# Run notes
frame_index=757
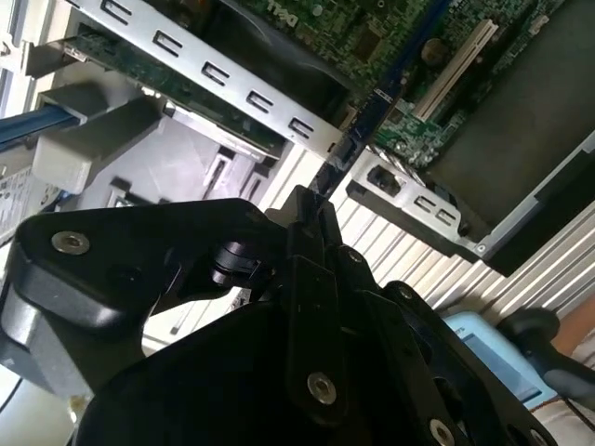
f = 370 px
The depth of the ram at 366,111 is 14 cm.
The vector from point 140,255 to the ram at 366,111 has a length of 10 cm.
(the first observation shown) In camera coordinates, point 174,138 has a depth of 34 cm.
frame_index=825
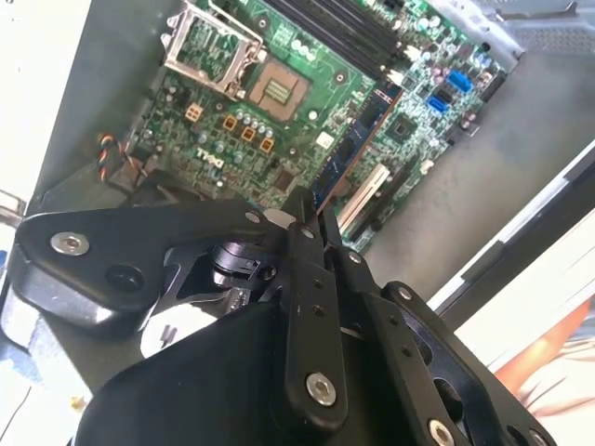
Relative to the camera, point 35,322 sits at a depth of 7 cm.
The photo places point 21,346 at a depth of 7 cm.
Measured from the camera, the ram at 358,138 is 14 cm away.
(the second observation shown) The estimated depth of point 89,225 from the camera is 8 cm.
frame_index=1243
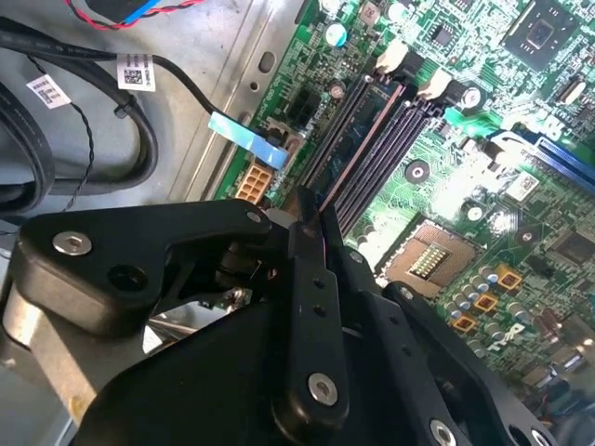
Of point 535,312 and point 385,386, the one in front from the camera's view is point 385,386.
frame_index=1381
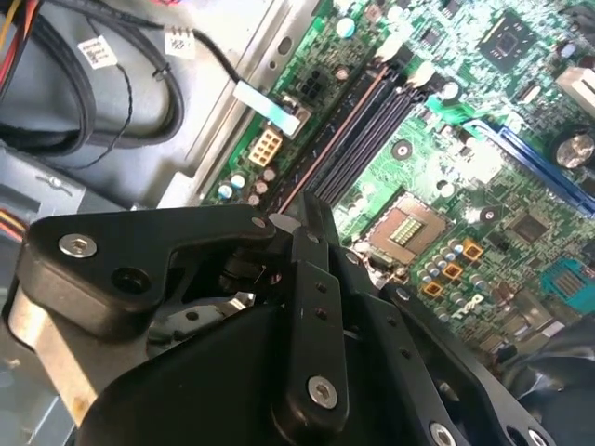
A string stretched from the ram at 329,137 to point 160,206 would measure 12 cm.
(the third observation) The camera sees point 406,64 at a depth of 14 cm.
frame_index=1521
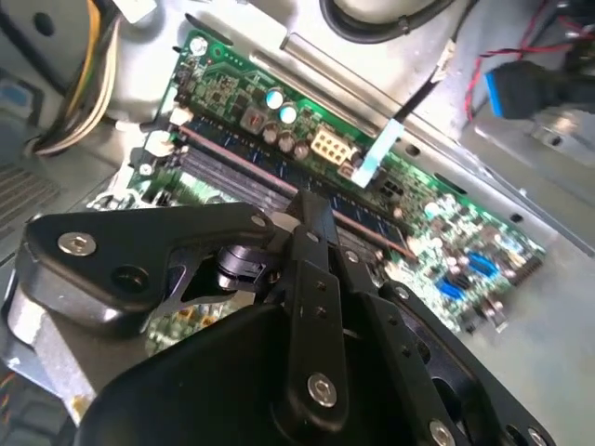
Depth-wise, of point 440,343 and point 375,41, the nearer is point 440,343.
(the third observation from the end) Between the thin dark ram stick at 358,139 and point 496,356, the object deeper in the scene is point 496,356.
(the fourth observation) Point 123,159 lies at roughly 22 cm from the camera.
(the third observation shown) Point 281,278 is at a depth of 10 cm.
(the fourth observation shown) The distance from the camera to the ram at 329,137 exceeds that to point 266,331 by 10 cm.
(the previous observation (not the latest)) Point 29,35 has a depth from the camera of 15 cm.
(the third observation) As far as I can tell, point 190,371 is 6 cm from the camera.
